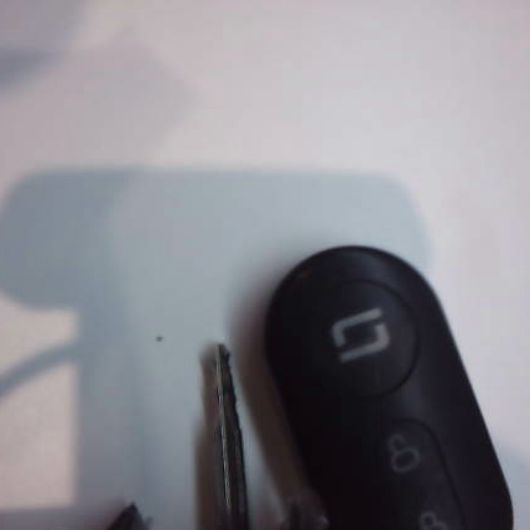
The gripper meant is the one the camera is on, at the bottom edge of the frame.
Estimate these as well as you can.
<question>In gripper terms, how much left/right and up/down until the tool tip points at the fob seen at column 386, row 410?
[A] 1 in to the right, 1 in up
[B] 1 in to the left, 1 in up</question>
<answer>[A] 1 in to the right, 1 in up</answer>
<question>distance camera the fob seen at column 386, row 410
[A] 6 in
[B] 2 in
[C] 4 in</question>
<answer>[C] 4 in</answer>
